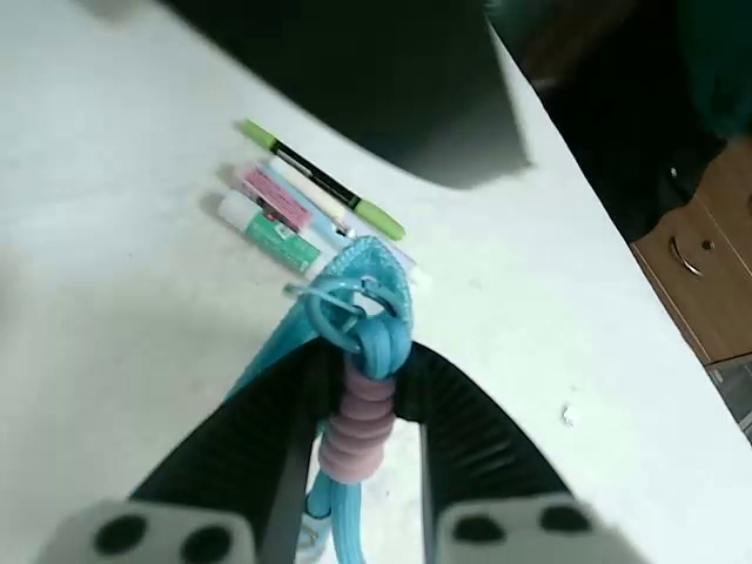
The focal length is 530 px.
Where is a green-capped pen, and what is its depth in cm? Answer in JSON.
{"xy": [367, 210], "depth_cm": 31.4}
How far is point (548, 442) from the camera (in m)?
0.33
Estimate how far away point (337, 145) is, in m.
0.33
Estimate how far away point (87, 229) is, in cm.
26.7
